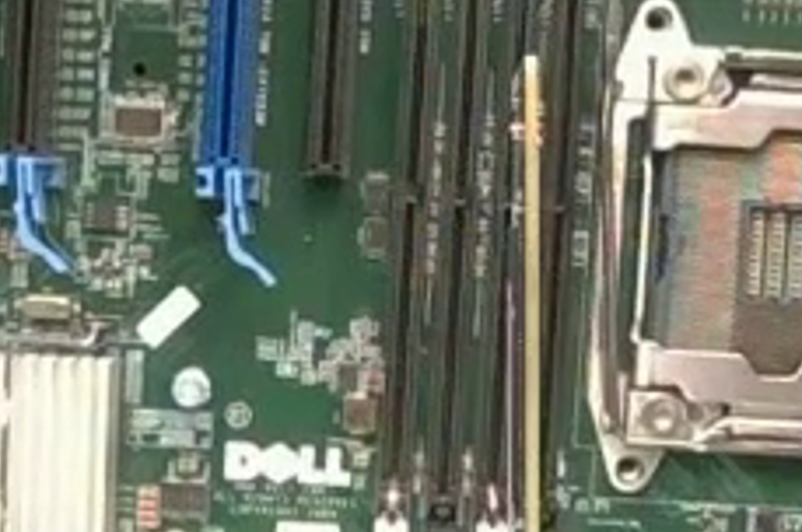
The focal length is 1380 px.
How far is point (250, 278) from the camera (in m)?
0.288
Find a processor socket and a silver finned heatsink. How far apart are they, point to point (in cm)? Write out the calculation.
Processor socket: pixel (779, 264), depth ≈ 28.9 cm
Silver finned heatsink: pixel (8, 439), depth ≈ 28.1 cm
Difference in the image plane ≈ 16.3 cm
Depth difference = 28.9 − 28.1 = 0.8 cm
Straight-line distance = √(difference in the image plane² + depth difference²) = √(16.3² + 0.8²) = 16.3 cm
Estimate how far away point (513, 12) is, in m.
0.286
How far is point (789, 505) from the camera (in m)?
0.294
